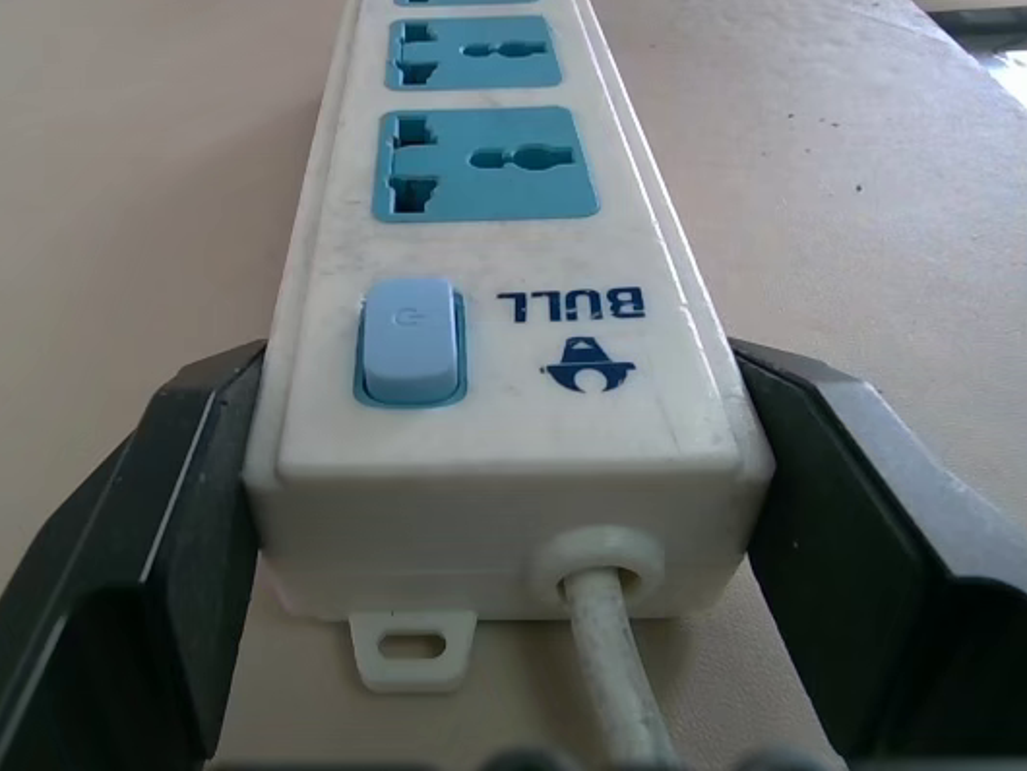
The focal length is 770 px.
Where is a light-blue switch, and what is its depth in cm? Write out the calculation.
Location: (407, 341)
Opposite edges: (357, 341), (462, 341)
Span in the image = 462 − 357 = 105 px
Real span ≈ 1.2 cm
Distance = focal length × real span / span in the image = 770 × 1.2 / 105 = 8.8 cm
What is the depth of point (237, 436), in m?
0.081
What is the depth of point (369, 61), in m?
0.148
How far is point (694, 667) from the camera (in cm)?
9.3
